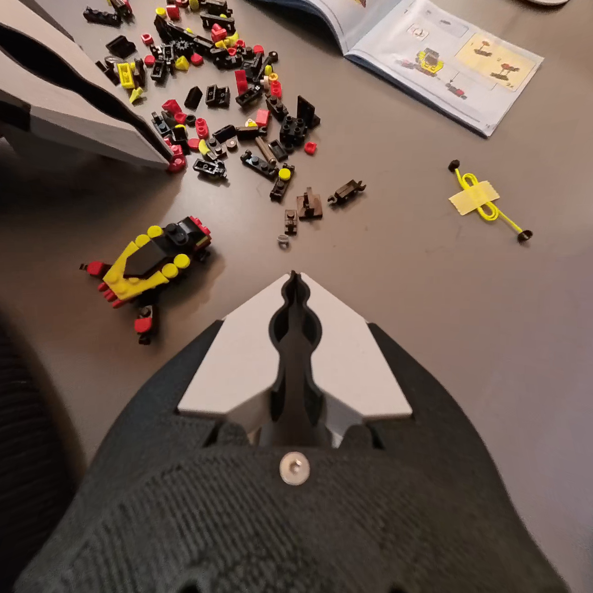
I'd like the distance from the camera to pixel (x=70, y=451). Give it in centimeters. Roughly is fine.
It's 13 centimeters away.
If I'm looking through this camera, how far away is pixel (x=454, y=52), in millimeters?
Somewhere near 211 millimeters.
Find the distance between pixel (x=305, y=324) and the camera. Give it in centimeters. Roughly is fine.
Depth: 11 centimeters.
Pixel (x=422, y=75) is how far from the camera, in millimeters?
The depth is 201 millimeters.
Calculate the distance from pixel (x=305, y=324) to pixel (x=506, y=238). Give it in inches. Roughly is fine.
That's roughly 6 inches.
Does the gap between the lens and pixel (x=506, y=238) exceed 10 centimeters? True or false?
True
